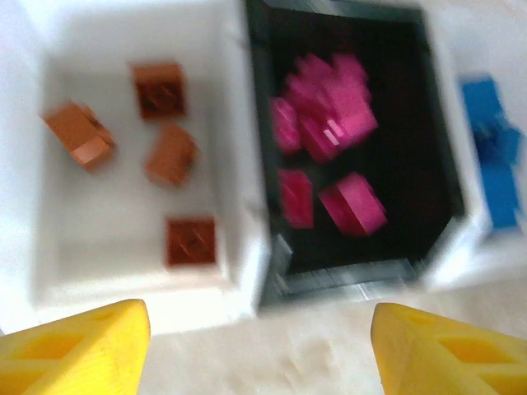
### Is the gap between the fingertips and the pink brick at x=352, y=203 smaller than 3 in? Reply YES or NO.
NO.

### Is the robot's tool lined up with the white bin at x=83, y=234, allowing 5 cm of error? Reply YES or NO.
NO.

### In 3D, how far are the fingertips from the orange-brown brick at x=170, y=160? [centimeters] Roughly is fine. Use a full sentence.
Right now, the orange-brown brick at x=170, y=160 is 13 cm from the gripper tips.

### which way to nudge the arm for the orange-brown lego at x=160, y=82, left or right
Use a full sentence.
Measured against the claw, the orange-brown lego at x=160, y=82 lies left.

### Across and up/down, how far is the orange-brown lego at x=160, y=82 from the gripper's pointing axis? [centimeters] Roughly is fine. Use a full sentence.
The sideways and vertical offset from the gripper's axis to the orange-brown lego at x=160, y=82 is 6 cm left and 5 cm up.

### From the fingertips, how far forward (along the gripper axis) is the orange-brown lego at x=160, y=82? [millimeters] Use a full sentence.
Counting only the direction the gripper points, the orange-brown lego at x=160, y=82 is ahead of the jaw tips by 144 mm.

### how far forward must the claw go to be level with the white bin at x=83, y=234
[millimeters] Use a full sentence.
In the pointing direction, the distance still to close between the jaws and the white bin at x=83, y=234 is 101 mm.

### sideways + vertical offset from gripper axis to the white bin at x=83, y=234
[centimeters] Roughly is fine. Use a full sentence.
To line the gripper up with the white bin at x=83, y=234 in its own frame, it should move 11 cm left and 4 cm down.

